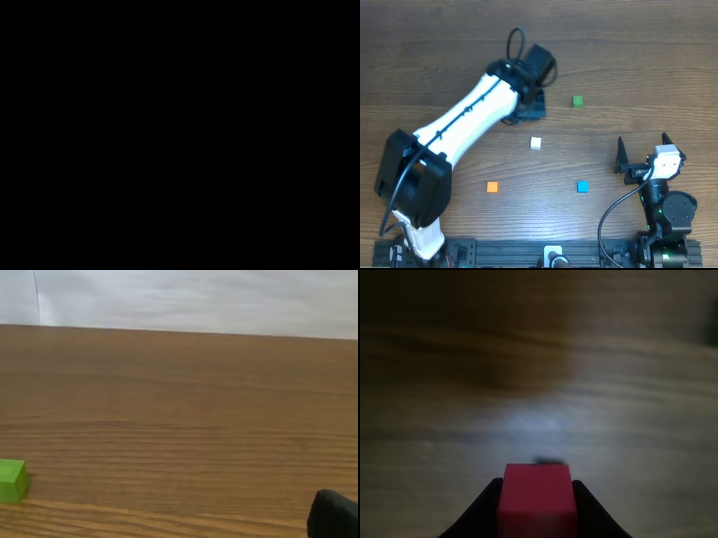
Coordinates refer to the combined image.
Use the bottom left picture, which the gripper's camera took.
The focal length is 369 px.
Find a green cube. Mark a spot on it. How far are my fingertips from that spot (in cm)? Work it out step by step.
Where the fingertips would meet: at (130, 504), depth ≈ 9.8 cm
Green cube: at (8, 481), depth ≈ 30.5 cm
Ahead = object depth - fingertip depth = 30.5 - 9.8 = 20.7 cm
Right of the fingertips ≈ -10.0 cm
Down from the fingertips ≈ 4.2 cm
Straight-line distance = √(ahead² + right² + down²) = √(20.7² + (-10.0)² + 4.2²) = 23.4 cm
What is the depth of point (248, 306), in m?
0.593
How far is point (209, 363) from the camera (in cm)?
53.1
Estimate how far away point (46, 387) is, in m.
0.477
